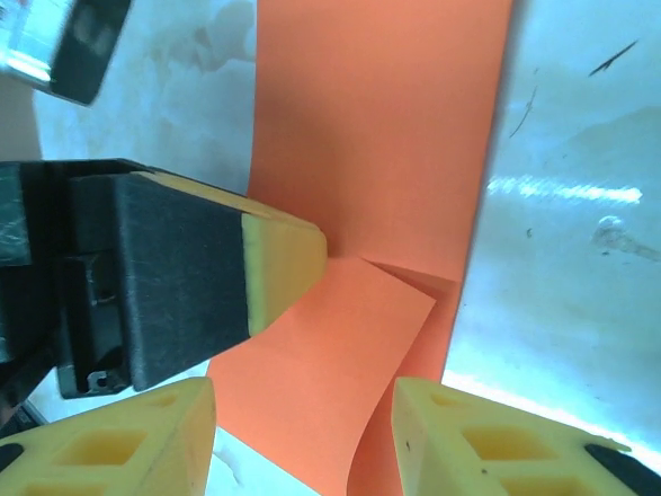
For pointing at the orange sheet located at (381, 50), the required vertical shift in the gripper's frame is up.
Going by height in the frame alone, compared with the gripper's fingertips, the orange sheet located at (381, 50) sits higher.
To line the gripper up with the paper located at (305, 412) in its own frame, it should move 1 millimeter right and 66 millimeters down.
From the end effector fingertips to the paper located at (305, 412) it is 87 millimeters.
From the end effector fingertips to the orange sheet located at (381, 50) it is 108 millimeters.
